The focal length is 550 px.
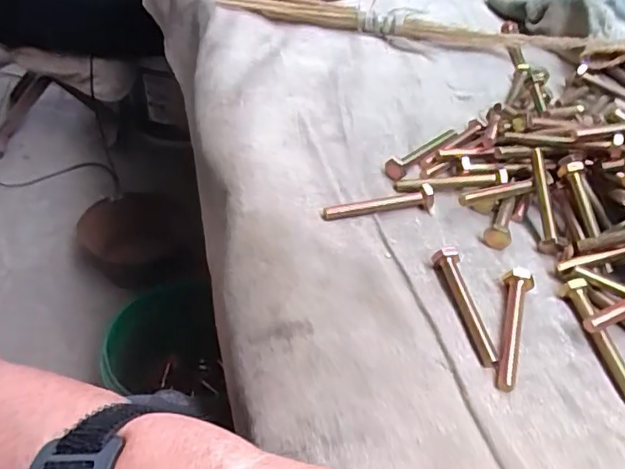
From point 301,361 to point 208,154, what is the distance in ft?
0.58

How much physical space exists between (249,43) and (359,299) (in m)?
0.27

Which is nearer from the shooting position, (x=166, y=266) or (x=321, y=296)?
(x=321, y=296)

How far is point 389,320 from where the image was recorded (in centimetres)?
26.5

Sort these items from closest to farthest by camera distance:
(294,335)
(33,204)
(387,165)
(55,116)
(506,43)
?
1. (294,335)
2. (387,165)
3. (506,43)
4. (33,204)
5. (55,116)

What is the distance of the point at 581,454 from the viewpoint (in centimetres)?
22.9

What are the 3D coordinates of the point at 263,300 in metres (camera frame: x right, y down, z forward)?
(-0.024, 0.033, 0.273)

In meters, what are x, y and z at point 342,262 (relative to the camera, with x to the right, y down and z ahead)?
(0.016, 0.015, 0.288)

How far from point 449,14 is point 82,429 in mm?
463

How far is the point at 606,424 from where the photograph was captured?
23.7cm

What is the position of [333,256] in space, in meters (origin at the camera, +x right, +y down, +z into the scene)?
(0.011, 0.012, 0.290)

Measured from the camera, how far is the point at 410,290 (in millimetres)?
280

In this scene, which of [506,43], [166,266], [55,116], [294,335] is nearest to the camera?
[294,335]

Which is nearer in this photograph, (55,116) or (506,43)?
(506,43)

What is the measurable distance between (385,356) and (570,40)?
33.6 centimetres

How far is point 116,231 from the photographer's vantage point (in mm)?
900

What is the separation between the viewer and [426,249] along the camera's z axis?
0.30 m

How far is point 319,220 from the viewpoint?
0.31 m

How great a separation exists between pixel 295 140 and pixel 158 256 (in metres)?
0.56

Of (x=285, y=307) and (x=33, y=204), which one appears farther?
(x=33, y=204)

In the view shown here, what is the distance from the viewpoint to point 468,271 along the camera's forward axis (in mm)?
295

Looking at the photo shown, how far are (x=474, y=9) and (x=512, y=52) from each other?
9.2 centimetres

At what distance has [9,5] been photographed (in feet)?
3.71
